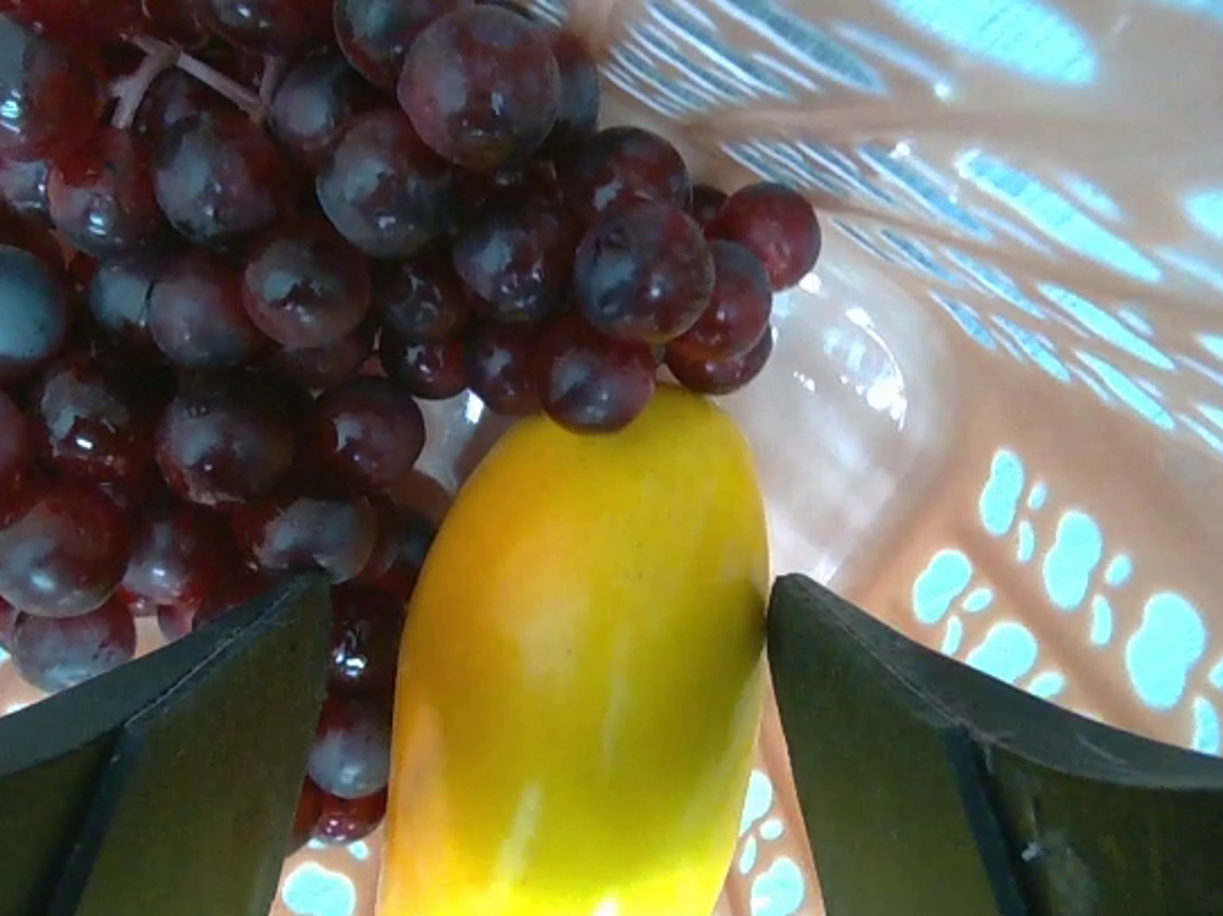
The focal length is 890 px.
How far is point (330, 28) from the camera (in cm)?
11.8
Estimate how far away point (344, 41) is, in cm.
11.2
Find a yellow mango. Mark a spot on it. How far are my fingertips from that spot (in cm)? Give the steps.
Where the fingertips would meet: at (545, 558), depth ≈ 14.9 cm
Yellow mango: at (578, 689), depth ≈ 12.1 cm
Forward = object depth - fingertip depth = 12.1 - 14.9 = -2.8 cm
Right of the fingertips ≈ 0.5 cm
Down from the fingertips ≈ 1.5 cm
Straight-line distance = sqrt(forward^2 + right^2 + down^2) = sqrt((-2.8)^2 + 0.5^2 + 1.5^2) = 3.2 cm
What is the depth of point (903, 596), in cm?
17.1
